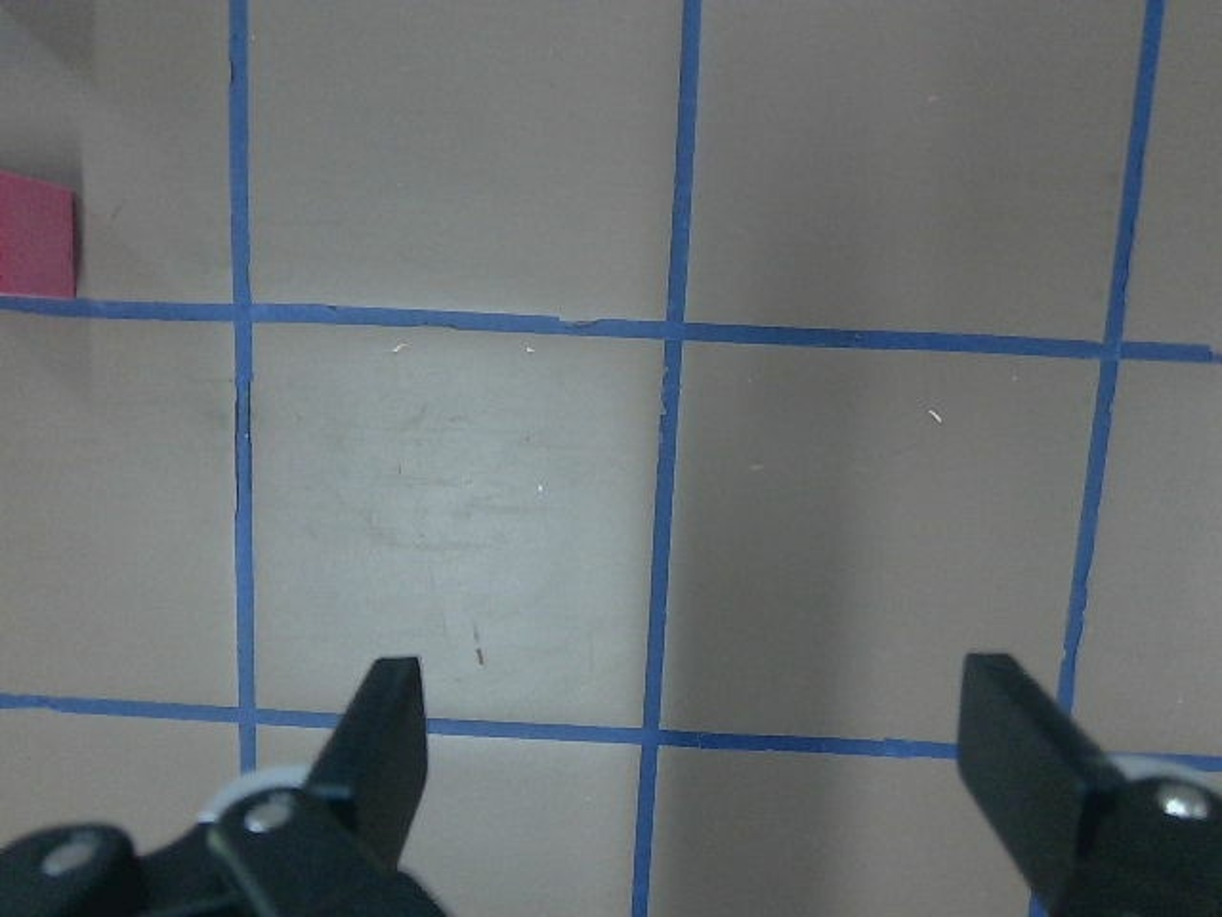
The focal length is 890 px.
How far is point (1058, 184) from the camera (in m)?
0.480
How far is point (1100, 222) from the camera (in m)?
0.482
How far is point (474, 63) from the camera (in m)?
0.475
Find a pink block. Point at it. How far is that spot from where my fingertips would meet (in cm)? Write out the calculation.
Where the fingertips would meet: at (691, 672), depth ≈ 15.9 cm
Pink block: at (33, 232), depth ≈ 45.9 cm
Forward = object depth − fingertip depth = 45.9 − 15.9 = 30.0 cm
Right of the fingertips ≈ -31.8 cm
Down from the fingertips ≈ -15.4 cm
Straight-line distance = √(forward² + right² + down²) = √(30.0² + (-31.8)² + (-15.4)²) = 46.4 cm
